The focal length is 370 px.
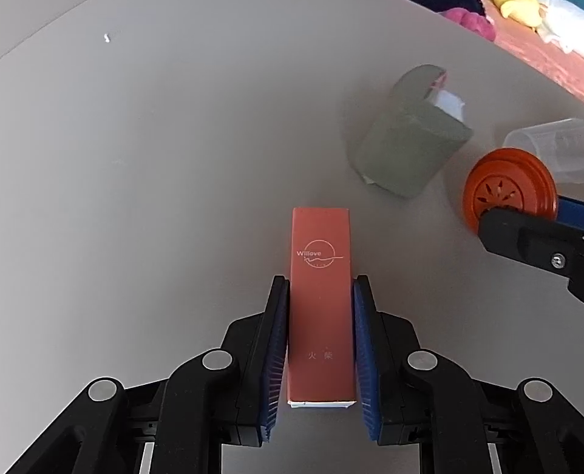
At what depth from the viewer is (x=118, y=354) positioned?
0.380 ft

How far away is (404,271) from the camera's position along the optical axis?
149mm

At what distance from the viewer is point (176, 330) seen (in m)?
0.124

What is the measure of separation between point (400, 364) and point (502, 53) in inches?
12.23

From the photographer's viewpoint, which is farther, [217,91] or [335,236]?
[217,91]

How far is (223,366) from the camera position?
78 millimetres

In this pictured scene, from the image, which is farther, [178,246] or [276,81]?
[276,81]

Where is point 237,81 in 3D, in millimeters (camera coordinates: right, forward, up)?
(-30, 186, 82)

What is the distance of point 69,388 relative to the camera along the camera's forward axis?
106 mm

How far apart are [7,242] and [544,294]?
0.811 ft

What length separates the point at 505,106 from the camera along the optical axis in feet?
0.730

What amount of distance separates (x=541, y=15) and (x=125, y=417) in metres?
1.519

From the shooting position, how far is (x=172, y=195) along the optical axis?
14.8cm

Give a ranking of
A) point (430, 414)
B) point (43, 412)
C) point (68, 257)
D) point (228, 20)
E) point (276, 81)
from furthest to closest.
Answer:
1. point (228, 20)
2. point (276, 81)
3. point (68, 257)
4. point (43, 412)
5. point (430, 414)

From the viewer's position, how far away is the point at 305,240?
0.393 feet

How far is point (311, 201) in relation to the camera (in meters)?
0.158

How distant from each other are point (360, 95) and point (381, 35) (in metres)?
0.079

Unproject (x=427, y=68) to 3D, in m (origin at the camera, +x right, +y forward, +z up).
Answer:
(0.048, 0.119, 0.061)

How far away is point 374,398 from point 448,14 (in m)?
0.419

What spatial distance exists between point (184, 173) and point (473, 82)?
0.680 ft

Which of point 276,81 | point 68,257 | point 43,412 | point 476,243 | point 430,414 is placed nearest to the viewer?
point 430,414

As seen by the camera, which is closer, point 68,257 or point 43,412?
point 43,412

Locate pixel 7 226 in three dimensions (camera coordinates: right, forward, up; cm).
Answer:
(-12.3, 12.7, 0.1)
